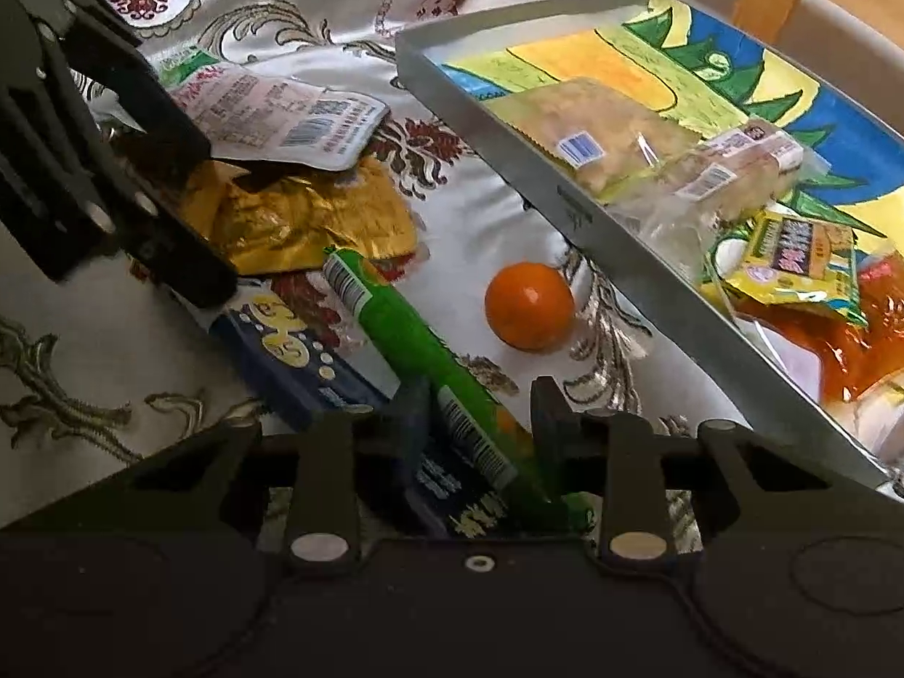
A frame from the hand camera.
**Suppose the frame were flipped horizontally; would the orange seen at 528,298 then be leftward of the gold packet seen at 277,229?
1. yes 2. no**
1.

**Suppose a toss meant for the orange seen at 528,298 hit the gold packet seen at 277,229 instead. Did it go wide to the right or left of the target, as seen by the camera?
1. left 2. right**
1.

